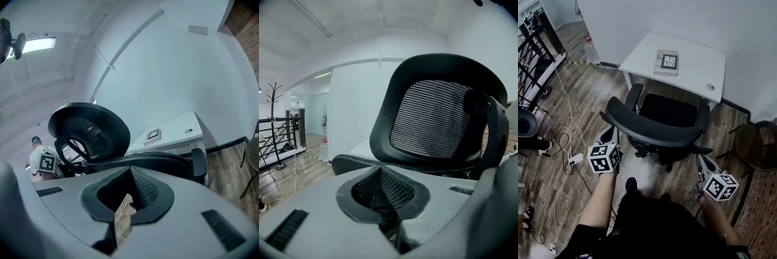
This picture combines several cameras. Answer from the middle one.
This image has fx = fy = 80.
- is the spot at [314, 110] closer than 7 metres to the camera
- yes
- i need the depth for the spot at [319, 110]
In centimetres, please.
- About 319.5 centimetres.
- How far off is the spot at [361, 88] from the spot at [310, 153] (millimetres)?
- The distance is about 2278 millimetres.
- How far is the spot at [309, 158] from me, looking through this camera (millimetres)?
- I'd say 1282 millimetres.
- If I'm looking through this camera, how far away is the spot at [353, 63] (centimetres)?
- Its depth is about 110.6 centimetres.
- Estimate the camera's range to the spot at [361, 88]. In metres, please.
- Depth: 1.168 metres.
